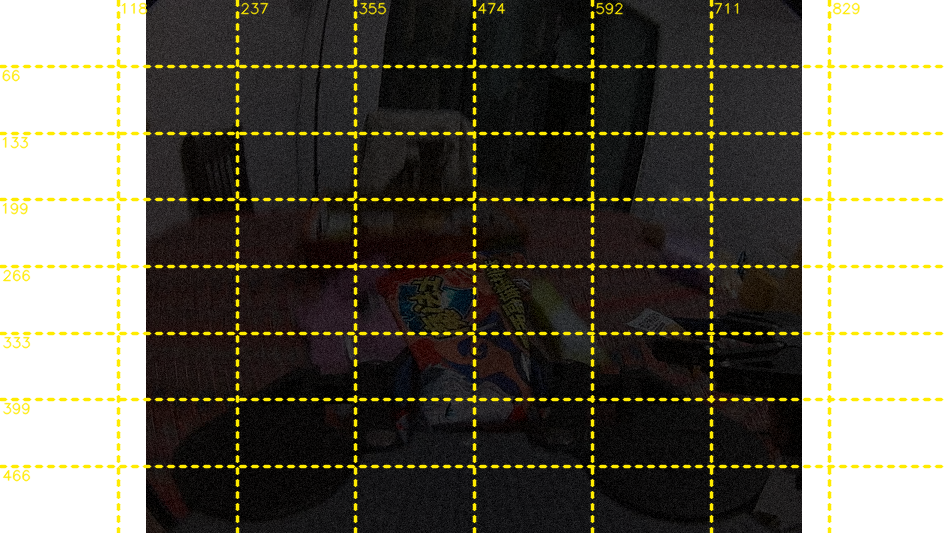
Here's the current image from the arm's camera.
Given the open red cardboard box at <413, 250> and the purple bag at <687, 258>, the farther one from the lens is the purple bag.
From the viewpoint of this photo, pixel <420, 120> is 120 cm away.
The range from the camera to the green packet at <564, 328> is 32 cm.
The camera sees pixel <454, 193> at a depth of 62 cm.
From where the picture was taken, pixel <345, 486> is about 4 cm away.
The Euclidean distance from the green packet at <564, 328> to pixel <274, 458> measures 32 cm.
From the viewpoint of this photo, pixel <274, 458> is 4 cm away.
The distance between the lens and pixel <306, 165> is 153 cm.
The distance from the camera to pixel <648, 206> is 250 cm.
